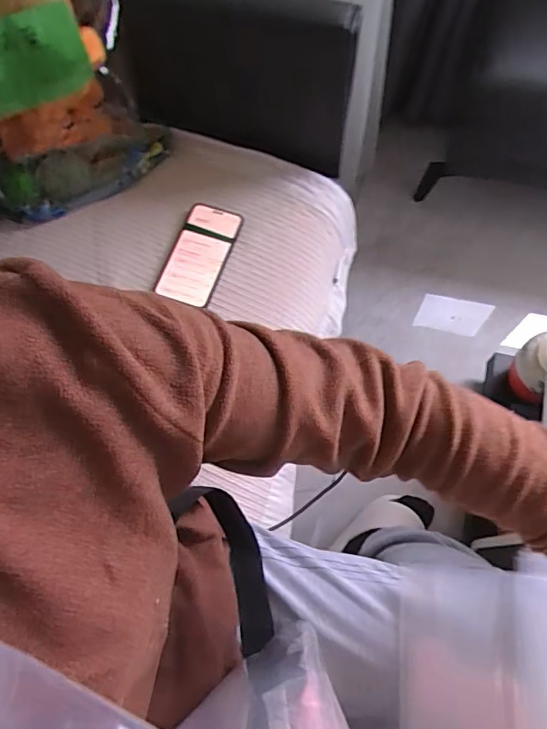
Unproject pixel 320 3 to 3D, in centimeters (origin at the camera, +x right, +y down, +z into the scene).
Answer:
(6.1, -46.7, 65.4)

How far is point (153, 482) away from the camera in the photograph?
0.869 ft

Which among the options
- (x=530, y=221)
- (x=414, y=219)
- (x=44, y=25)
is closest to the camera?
(x=44, y=25)

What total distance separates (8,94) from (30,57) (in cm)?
6.5

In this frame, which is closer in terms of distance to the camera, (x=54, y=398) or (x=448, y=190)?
(x=54, y=398)

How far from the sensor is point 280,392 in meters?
0.291

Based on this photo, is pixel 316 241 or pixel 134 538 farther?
pixel 316 241

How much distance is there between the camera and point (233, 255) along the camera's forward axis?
0.757 metres

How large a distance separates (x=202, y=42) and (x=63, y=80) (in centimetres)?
25.3

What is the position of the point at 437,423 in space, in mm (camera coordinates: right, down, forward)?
(104, 37, 322)

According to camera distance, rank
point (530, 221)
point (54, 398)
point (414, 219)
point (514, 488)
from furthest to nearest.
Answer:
point (414, 219) > point (530, 221) > point (514, 488) > point (54, 398)

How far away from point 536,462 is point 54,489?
281 millimetres

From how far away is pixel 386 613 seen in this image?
47.6cm

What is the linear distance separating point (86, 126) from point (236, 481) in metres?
0.560

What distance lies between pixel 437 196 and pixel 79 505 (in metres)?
1.180

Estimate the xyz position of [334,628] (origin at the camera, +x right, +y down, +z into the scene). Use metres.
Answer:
(0.058, 0.249, 0.478)

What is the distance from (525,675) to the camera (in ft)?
1.504

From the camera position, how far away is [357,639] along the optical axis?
0.471 metres

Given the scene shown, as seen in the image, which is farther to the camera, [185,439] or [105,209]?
[105,209]

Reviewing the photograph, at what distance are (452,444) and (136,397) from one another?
0.652 ft

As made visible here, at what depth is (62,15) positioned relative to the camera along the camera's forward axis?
24.08 inches

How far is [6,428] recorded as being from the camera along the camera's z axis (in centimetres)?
21.9

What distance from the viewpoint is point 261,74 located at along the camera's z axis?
2.659 feet
